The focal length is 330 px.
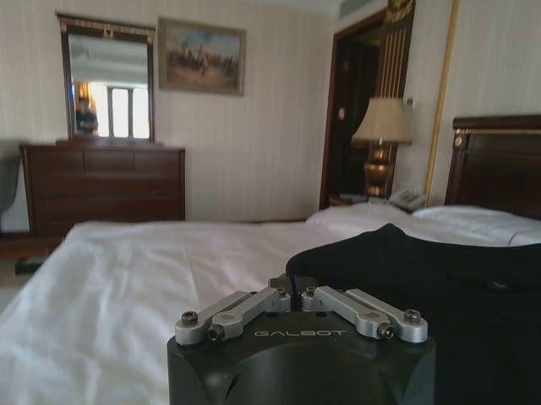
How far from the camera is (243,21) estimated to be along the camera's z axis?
10.365 feet

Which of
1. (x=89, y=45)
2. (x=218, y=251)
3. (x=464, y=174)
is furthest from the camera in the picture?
(x=89, y=45)

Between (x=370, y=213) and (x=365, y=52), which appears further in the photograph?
(x=365, y=52)

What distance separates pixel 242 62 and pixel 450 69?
188.3 cm

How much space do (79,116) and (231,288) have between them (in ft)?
8.796

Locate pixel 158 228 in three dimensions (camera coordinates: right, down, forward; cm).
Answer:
(-44.1, 8.2, 130.1)

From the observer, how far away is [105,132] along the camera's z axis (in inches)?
115.56

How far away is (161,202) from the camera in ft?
9.147

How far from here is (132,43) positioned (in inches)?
111.73

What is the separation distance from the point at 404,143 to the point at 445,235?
4.213ft

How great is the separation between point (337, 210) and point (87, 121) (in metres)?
2.388

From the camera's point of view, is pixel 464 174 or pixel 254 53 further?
pixel 254 53

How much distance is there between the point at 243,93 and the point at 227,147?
1.825 feet

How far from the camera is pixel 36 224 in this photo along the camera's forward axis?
250.6 cm

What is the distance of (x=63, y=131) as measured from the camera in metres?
2.841

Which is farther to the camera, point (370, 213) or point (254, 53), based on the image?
point (254, 53)

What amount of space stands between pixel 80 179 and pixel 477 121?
2.740 metres

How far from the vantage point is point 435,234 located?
51.67 inches

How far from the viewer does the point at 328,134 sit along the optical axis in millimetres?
3562

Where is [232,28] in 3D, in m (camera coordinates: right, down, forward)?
(-0.371, -1.699, 3.133)

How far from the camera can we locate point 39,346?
1.988 feet

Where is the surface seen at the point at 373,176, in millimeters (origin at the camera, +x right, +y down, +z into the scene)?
(760, -229, 2481)

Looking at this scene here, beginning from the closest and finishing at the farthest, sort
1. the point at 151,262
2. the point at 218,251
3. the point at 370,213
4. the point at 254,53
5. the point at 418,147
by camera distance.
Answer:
the point at 151,262
the point at 218,251
the point at 370,213
the point at 418,147
the point at 254,53
